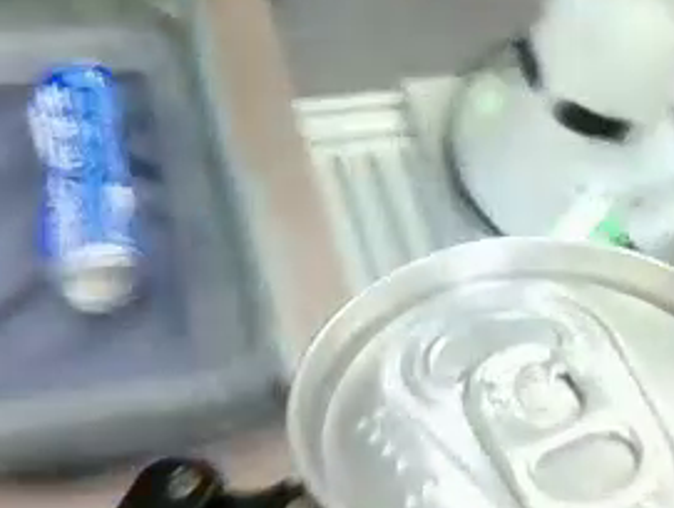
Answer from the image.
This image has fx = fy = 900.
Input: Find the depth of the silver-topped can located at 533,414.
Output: around 103 millimetres
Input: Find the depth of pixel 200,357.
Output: around 478 millimetres
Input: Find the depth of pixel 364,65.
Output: around 1709 millimetres
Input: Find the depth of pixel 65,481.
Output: around 437 millimetres
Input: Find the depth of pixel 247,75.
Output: around 589 millimetres
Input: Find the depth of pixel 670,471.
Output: around 95 millimetres
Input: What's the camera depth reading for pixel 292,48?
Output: around 1704 millimetres
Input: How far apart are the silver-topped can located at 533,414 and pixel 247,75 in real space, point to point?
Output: around 511 millimetres
